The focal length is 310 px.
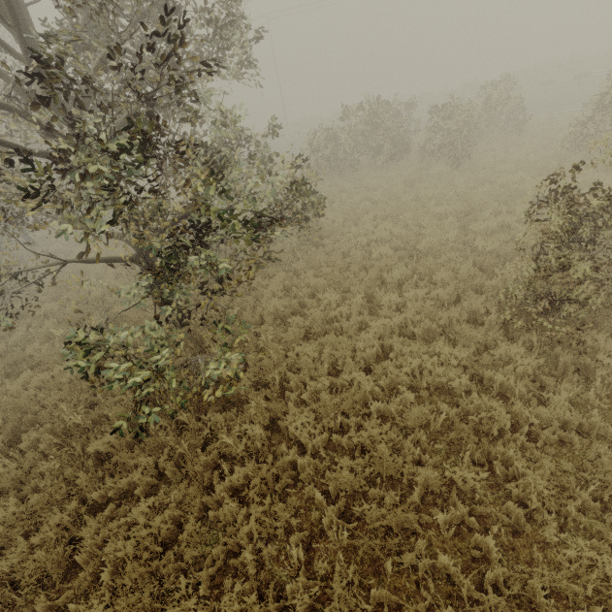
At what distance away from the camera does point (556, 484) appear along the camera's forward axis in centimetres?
385

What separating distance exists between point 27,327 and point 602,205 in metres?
16.3

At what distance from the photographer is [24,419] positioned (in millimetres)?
7158

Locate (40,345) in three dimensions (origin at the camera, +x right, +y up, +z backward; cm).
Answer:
(-840, -126, -985)

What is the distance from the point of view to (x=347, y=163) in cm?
1894

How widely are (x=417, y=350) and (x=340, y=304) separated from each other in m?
2.72

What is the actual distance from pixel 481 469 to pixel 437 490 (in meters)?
0.66

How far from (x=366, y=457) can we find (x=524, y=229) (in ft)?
26.0

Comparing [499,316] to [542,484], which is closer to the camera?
[542,484]

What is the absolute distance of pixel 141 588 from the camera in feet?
13.2

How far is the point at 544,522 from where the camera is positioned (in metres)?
3.75

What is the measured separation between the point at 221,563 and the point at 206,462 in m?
1.45

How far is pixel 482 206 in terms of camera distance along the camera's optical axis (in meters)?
10.2

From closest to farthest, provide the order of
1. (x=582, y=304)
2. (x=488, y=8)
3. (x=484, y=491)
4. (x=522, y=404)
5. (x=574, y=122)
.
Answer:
1. (x=484, y=491)
2. (x=522, y=404)
3. (x=582, y=304)
4. (x=574, y=122)
5. (x=488, y=8)

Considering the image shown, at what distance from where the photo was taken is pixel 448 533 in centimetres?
385

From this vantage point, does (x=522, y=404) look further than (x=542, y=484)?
Yes

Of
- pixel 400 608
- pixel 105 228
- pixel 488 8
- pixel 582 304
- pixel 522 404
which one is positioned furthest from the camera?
pixel 488 8

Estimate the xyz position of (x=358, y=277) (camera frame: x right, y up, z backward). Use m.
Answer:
(1.46, 0.78, -8.64)

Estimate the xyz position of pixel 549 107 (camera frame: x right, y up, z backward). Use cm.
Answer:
(1538, 1255, -1954)

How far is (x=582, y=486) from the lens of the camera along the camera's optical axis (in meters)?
4.00

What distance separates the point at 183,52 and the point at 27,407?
9056 mm

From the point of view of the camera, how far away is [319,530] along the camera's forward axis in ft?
14.1

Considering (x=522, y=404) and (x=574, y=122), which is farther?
(x=574, y=122)
